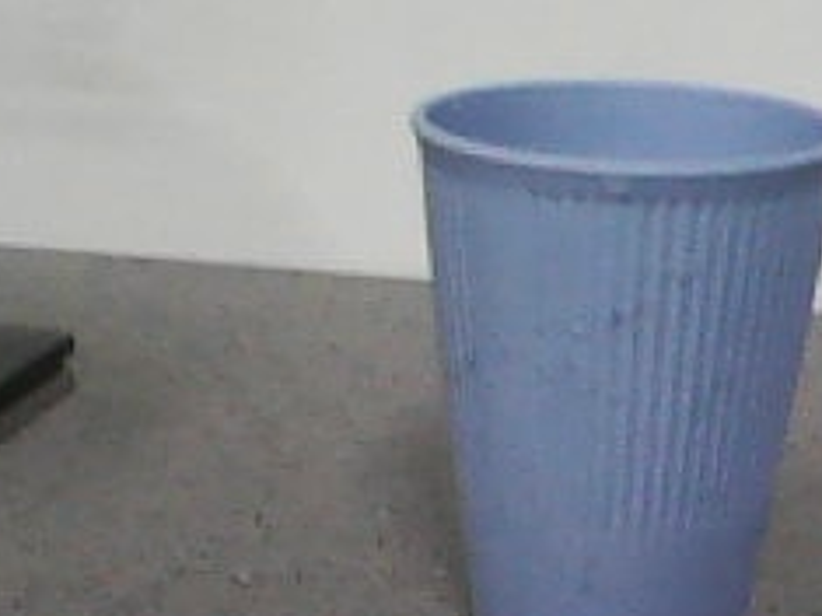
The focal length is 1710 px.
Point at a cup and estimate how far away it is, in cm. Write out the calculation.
Pixel: (624, 379)
Endpoints: (445, 386), (795, 386)
Size in pixels = 795 − 445 = 350 px
Physical size ≈ 6.6 cm
Depth = focal length × physical size / size in pixels = 1710 × 6.6 / 350 = 32.2 cm
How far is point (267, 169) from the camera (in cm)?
58.8
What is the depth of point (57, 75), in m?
0.586
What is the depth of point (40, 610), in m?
0.354
